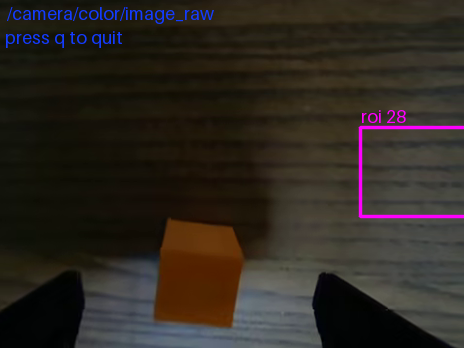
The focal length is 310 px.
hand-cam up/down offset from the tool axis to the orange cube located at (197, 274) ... up by 0.2 cm
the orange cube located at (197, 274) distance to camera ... 10.0 cm
